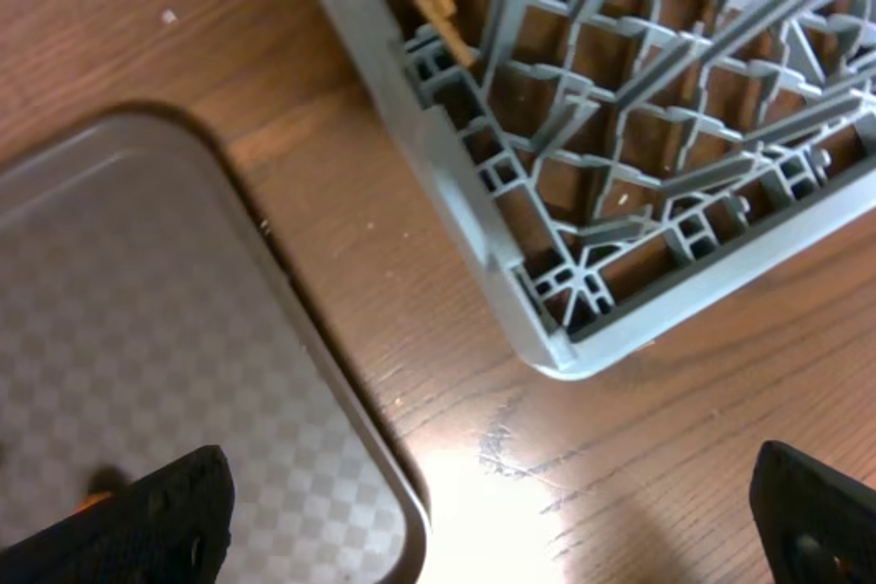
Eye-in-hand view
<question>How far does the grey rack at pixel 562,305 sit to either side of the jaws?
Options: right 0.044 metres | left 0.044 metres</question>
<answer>right 0.044 metres</answer>
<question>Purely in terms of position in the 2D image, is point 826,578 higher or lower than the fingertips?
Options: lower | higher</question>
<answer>lower</answer>
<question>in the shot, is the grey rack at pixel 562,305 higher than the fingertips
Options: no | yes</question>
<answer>yes</answer>
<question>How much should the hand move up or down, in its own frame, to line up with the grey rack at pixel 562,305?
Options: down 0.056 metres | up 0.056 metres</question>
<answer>down 0.056 metres</answer>
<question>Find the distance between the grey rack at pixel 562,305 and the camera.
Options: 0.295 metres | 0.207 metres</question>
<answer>0.295 metres</answer>
